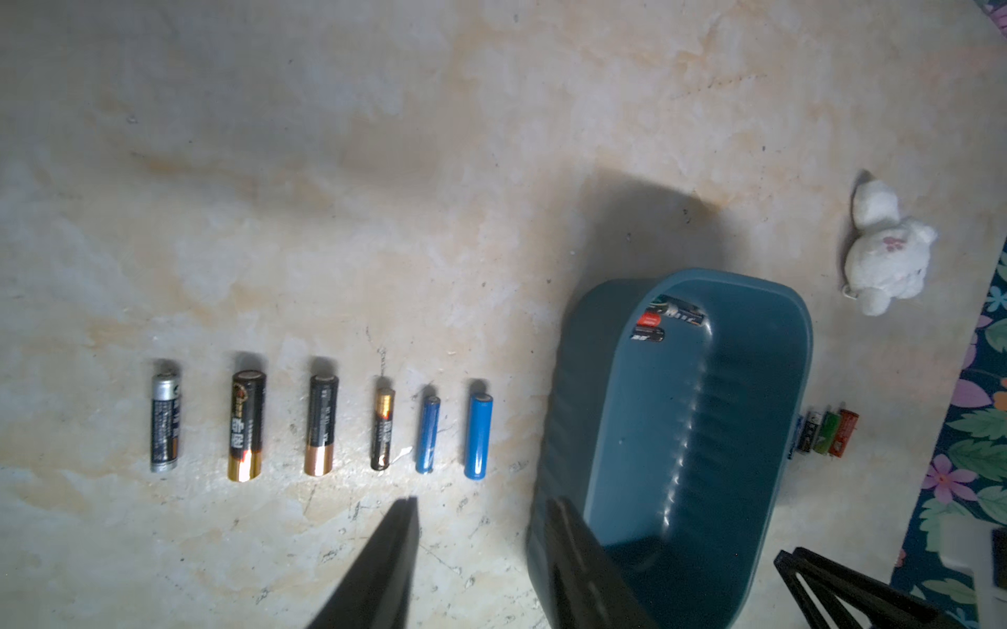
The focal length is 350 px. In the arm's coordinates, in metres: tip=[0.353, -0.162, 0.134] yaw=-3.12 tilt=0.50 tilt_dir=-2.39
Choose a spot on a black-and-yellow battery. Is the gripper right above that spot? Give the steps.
Black-and-yellow battery: at (386, 396)
Spot straight below the gripper: (415, 379)
Offset right in the image ≈ -0.017 m
Offset up in the image ≈ -0.005 m
Image right, in the arm's axes = (cos(yaw), sin(yaw)) = (cos(-3.12), sin(-3.12)) = (-1.000, -0.022)
Image up, in the arm's axes = (-sin(yaw), cos(yaw)) = (0.022, -1.000)
Move = offset right × image right + offset up × image up = -0.017 × (-1.000, -0.022) + (-0.005) × (0.022, -1.000) = (0.017, 0.005) m
Target = tip + move = (0.353, -0.162) + (0.017, 0.005) = (0.370, -0.157) m
Distance to move = √(0.017² + 0.005²) = 0.018 m
Lined up (within 0.02 m)? 0.018 < 0.02, so yes
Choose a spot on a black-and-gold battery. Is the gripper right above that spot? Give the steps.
Black-and-gold battery: at (249, 381)
Spot straight below the gripper: (415, 379)
Offset right in the image ≈ -0.078 m
Offset up in the image ≈ 0.012 m
Image right, in the arm's axes = (cos(yaw), sin(yaw)) = (cos(-3.12), sin(-3.12)) = (-1.000, -0.022)
Image up, in the arm's axes = (-sin(yaw), cos(yaw)) = (0.022, -1.000)
Move = offset right × image right + offset up × image up = -0.078 × (-1.000, -0.022) + 0.012 × (0.022, -1.000) = (0.078, -0.010) m
Target = tip + move = (0.353, -0.162) + (0.078, -0.010) = (0.431, -0.172) m
Distance to move = √(0.078² + (-0.010)²) = 0.079 m
Lined up (within 0.02 m)? 0.079 ≥ 0.02, so no
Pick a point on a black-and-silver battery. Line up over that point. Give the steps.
Black-and-silver battery: at (165, 396)
Spot straight below the gripper: (415, 379)
Offset right in the image ≈ -0.111 m
Offset up in the image ≈ 0.008 m (as if seen from straight overhead; perspective puts the point's pixel below the landing spot)
Image right, in the arm's axes = (cos(yaw), sin(yaw)) = (cos(-3.12), sin(-3.12)) = (-1.000, -0.022)
Image up, in the arm's axes = (-sin(yaw), cos(yaw)) = (0.022, -1.000)
Move = offset right × image right + offset up × image up = -0.111 × (-1.000, -0.022) + 0.008 × (0.022, -1.000) = (0.111, -0.006) m
Target = tip + move = (0.353, -0.162) + (0.111, -0.006) = (0.464, -0.168) m
Distance to move = √(0.111² + (-0.006)²) = 0.111 m
Lined up before the move (within 0.02 m)? 0.111 ≥ 0.02, so no
